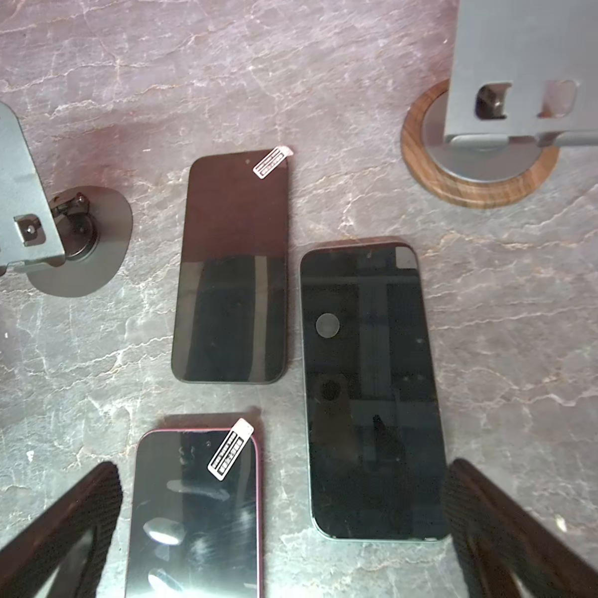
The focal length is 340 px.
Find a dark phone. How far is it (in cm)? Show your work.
Location: (234, 269)
Edges: (229, 382), (234, 153)
Size in pixels = sqrt((234 - 229)^2 + (382 - 153)^2) = 229 px
Actual size ≈ 14.6 cm
Depth = focal length * actual size / size in pixels = 340 * 14.6 / 229 = 21.7 cm
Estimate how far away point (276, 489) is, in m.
0.184
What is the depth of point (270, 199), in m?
0.224
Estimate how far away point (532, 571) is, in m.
0.063
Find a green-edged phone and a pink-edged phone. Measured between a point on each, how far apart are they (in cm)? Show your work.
Green-edged phone: pixel (369, 394), depth ≈ 18.3 cm
Pink-edged phone: pixel (199, 517), depth ≈ 17.7 cm
Gap in the image plane ≈ 10.9 cm
Depth gap = 18.3 - 17.7 = 0.6 cm
Distance = sqrt(gap in the image plane^2 + depth gap^2) = sqrt(10.9^2 + 0.6^2) = 10.9 cm
